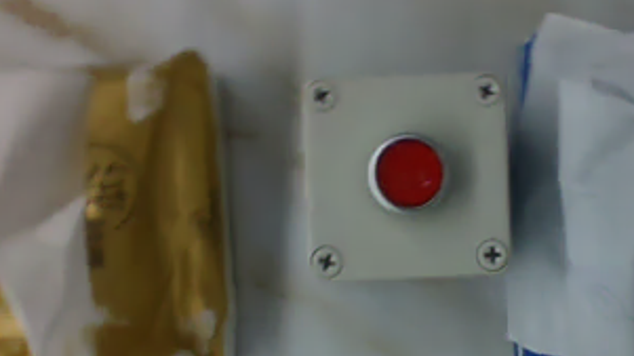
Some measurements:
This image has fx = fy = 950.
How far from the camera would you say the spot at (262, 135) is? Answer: Roughly 42.8 cm.
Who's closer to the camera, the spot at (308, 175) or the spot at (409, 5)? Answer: The spot at (308, 175), I think.
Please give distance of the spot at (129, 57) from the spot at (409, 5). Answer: Straight line: 12.7 cm.
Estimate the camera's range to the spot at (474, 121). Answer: Close to 34.1 cm.
